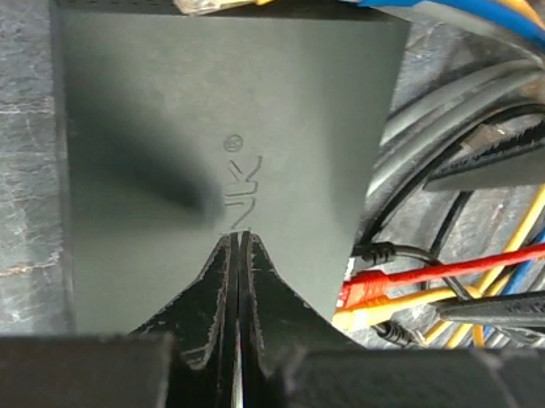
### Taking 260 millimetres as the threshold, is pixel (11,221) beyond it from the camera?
Nope.

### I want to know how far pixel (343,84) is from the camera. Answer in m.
0.153 metres.

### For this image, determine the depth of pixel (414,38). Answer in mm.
195 millimetres.

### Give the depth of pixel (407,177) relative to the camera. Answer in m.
0.239 metres.

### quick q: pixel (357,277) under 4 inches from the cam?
Nope.

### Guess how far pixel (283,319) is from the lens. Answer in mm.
89 millimetres.

